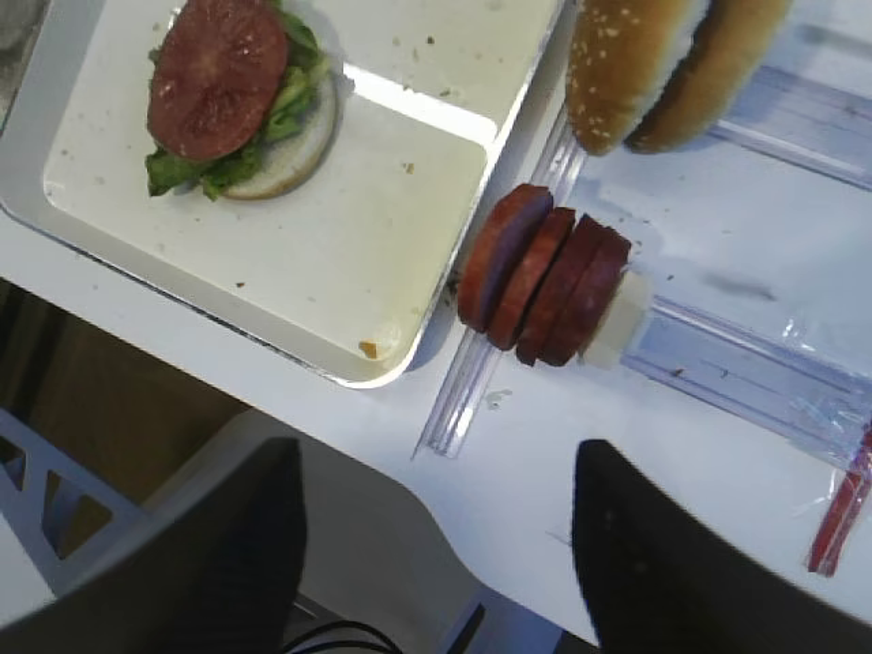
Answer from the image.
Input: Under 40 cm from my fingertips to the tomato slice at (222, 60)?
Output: Yep.
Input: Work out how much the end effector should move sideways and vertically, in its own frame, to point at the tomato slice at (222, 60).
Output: Left by 9.7 cm, up by 6.6 cm.
